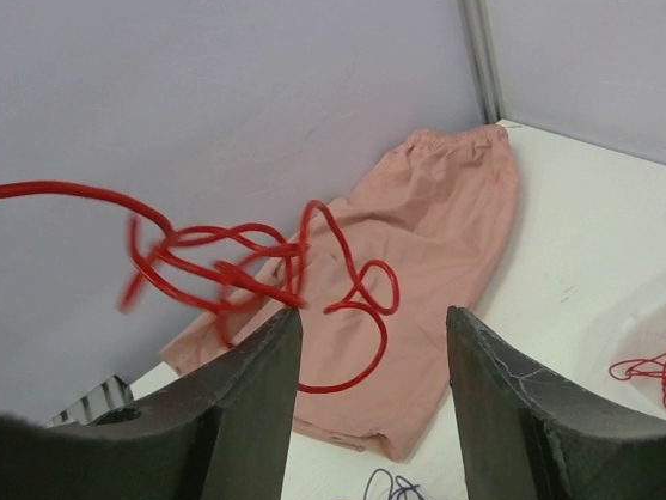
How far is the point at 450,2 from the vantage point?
0.767 meters

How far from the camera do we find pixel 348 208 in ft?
2.438

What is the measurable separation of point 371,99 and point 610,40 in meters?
0.328

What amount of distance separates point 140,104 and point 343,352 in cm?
36.8

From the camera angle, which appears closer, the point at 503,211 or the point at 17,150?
the point at 17,150

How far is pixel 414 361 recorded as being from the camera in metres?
0.539

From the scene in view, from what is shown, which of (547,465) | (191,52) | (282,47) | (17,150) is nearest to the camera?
(547,465)

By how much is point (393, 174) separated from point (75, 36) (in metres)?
0.425

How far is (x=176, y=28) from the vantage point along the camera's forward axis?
602mm

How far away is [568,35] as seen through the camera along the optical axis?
26.43 inches

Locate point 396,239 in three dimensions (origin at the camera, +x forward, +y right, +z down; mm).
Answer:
(672, 84, -13)

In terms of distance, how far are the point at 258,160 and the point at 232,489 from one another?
0.661m

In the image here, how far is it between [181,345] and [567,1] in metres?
0.657

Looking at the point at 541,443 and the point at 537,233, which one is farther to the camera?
the point at 537,233

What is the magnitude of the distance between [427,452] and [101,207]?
1.525 ft

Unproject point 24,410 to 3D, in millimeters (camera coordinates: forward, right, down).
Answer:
(690, -393, 206)

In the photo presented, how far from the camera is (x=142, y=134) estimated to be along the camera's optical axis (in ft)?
2.064

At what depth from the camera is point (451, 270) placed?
23.91 inches

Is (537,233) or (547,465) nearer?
(547,465)

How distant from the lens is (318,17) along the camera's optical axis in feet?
2.227

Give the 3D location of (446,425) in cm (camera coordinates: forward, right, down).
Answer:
(48.4, 10.9, 16.8)

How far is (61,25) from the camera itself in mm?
551

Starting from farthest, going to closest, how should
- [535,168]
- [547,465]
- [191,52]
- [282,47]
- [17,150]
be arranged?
[535,168] > [282,47] > [191,52] > [17,150] > [547,465]
